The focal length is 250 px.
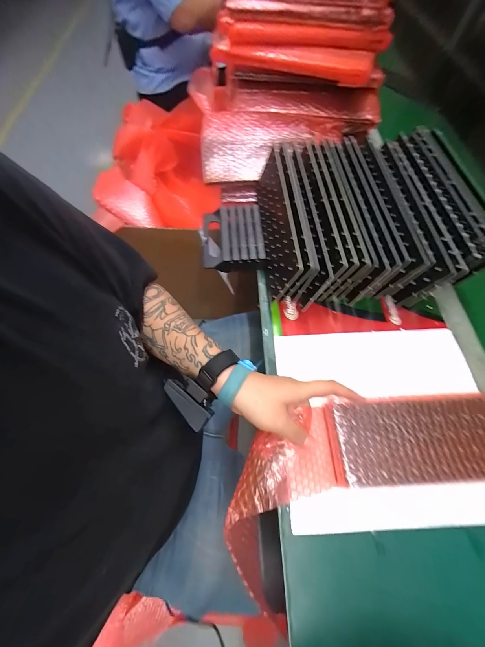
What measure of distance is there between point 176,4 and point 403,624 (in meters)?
1.579

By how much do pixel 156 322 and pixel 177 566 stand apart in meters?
0.353

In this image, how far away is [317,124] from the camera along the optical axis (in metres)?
0.509

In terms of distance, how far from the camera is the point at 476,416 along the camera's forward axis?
33.2 centimetres

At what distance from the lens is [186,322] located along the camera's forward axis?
0.350 meters

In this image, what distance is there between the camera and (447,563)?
29.1cm

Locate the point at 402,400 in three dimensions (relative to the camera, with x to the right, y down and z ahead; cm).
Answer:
(22.0, 10.6, 34.3)

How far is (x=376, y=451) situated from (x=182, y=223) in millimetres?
791

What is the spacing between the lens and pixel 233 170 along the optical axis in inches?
20.18

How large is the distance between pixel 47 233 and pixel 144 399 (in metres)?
0.170

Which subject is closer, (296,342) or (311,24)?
(296,342)

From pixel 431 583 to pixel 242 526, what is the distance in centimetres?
22.1

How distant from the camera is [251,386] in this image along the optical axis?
30.1 centimetres

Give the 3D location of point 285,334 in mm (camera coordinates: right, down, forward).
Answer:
(71, 19, 412)

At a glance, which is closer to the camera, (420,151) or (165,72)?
(420,151)

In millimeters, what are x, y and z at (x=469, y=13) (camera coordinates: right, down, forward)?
(764, -1046, 841)

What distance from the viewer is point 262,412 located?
0.922ft

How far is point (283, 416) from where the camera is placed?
0.938 ft

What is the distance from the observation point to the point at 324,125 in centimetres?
50.9

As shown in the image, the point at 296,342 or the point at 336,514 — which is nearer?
the point at 336,514

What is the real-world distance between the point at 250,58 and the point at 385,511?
2.521 feet

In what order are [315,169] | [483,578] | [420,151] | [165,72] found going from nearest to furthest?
[483,578] → [315,169] → [420,151] → [165,72]

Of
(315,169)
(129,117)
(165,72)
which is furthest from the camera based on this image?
(165,72)
